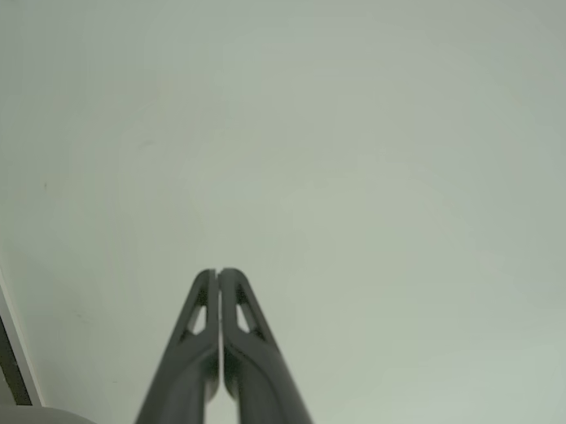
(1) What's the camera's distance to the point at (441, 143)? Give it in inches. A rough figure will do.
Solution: 27 in.
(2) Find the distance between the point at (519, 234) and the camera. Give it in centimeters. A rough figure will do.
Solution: 77 cm.
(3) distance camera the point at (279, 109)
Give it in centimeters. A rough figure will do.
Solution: 62 cm.
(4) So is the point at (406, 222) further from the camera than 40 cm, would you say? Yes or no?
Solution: Yes.
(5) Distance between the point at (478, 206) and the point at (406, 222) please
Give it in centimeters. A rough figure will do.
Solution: 12 cm.
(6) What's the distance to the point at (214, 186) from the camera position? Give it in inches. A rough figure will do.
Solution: 26 in.
